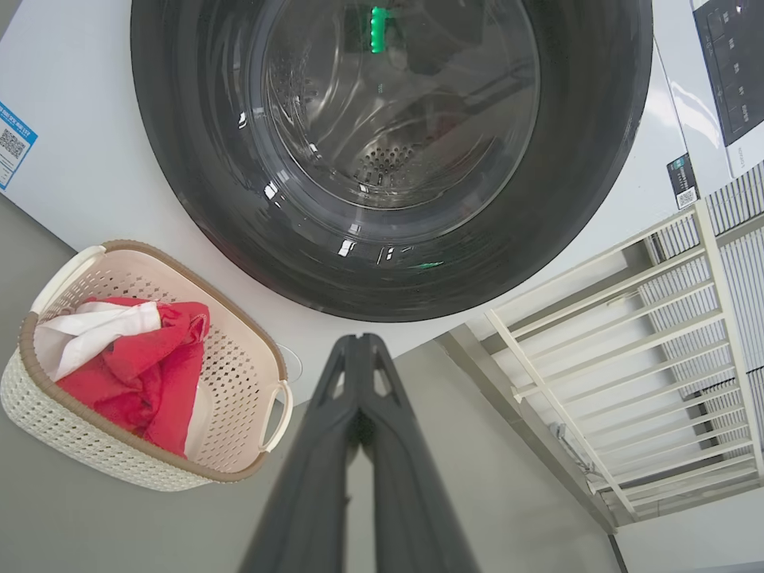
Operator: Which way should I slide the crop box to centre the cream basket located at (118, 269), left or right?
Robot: left
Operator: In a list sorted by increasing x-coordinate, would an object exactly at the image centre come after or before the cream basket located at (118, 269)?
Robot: after
